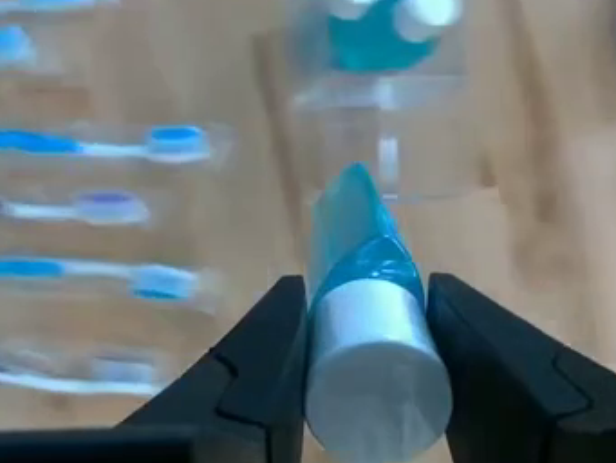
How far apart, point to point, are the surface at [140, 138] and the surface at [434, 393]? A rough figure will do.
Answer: approx. 26cm
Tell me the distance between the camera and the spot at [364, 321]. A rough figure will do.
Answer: approx. 9cm
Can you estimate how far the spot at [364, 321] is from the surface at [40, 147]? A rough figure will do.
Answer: approx. 26cm
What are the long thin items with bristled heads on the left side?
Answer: Toothbrushes
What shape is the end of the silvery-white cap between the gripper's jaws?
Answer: Round
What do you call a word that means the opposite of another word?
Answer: An antonym
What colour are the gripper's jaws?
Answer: The gripper's jaws are black.
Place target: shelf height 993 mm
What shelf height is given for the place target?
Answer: 993 mm
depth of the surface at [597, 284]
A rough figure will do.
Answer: approx. 40cm
